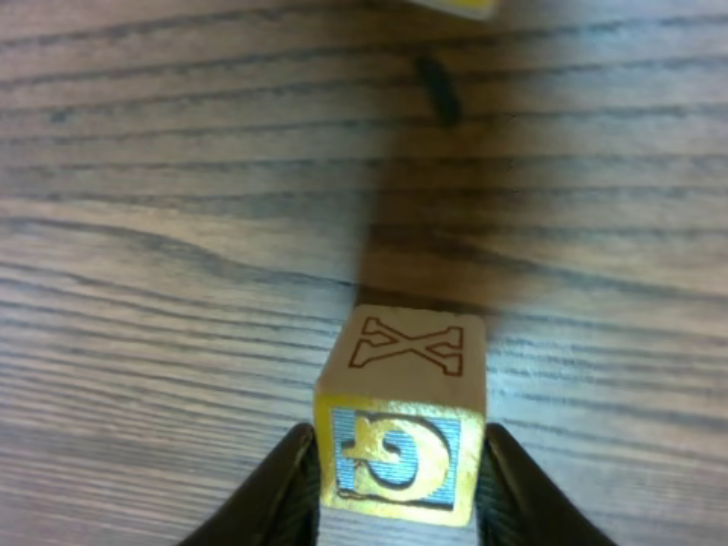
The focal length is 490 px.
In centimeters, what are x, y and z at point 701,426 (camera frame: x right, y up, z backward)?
(7.8, -3.5, -10.7)

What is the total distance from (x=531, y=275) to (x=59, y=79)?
0.10 m

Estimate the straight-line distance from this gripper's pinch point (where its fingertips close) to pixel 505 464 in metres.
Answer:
0.03

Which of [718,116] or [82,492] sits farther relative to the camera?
[82,492]

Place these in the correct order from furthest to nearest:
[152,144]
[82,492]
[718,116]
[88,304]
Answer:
[82,492] → [88,304] → [152,144] → [718,116]

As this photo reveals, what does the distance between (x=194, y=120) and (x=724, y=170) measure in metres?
0.10

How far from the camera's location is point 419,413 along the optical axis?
8.2cm

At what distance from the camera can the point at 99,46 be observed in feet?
0.32

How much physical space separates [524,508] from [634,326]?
0.184ft

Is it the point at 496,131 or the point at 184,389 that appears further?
the point at 184,389

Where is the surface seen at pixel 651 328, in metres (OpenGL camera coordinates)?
(0.061, -0.012, -0.100)

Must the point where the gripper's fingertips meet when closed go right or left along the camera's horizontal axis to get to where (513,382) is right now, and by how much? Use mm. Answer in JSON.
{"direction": "right", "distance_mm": 28}

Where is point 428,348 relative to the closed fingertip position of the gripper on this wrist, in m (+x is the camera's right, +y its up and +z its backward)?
(0.006, 0.020, -0.001)

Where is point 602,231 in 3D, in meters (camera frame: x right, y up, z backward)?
(0.047, 0.008, -0.093)

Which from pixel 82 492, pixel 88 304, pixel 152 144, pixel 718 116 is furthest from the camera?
pixel 82 492

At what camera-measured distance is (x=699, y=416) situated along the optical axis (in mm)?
106

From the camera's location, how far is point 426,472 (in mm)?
87

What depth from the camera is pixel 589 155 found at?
0.09 metres

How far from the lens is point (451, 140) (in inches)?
3.61

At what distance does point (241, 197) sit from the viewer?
0.347ft

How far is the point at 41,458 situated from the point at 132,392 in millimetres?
49

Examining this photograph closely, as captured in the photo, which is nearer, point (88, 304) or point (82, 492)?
point (88, 304)

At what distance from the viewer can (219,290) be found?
11.7 centimetres

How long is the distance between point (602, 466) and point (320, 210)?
92mm

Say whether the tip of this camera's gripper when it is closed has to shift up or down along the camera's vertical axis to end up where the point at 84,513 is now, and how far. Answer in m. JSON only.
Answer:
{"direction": "down", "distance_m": 0.044}

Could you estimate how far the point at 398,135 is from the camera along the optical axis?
0.09 m

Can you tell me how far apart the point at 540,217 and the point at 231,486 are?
0.12m
